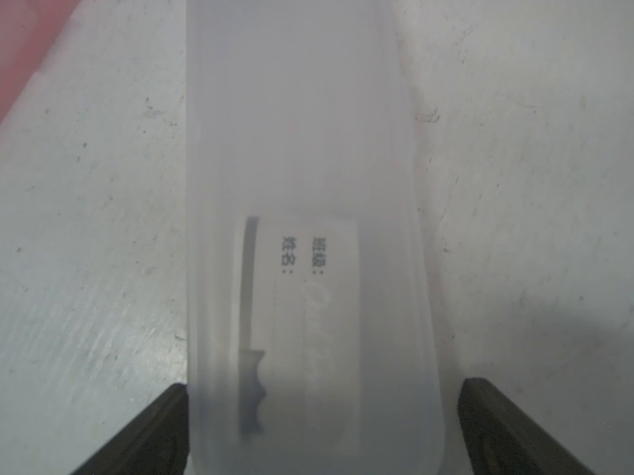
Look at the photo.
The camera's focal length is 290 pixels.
how much distance between gripper fingers and the case at pixel 302,131
Answer:
85 millimeters.
